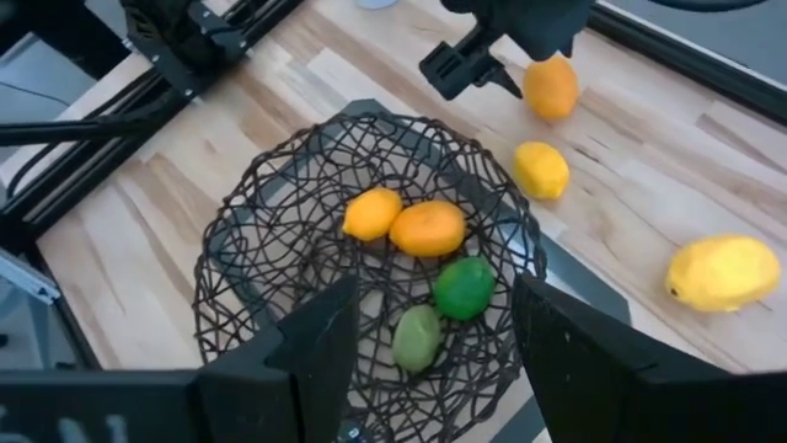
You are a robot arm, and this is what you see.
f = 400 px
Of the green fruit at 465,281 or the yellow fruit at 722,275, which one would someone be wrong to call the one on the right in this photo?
the green fruit
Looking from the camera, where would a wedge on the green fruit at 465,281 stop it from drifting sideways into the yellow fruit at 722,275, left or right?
right
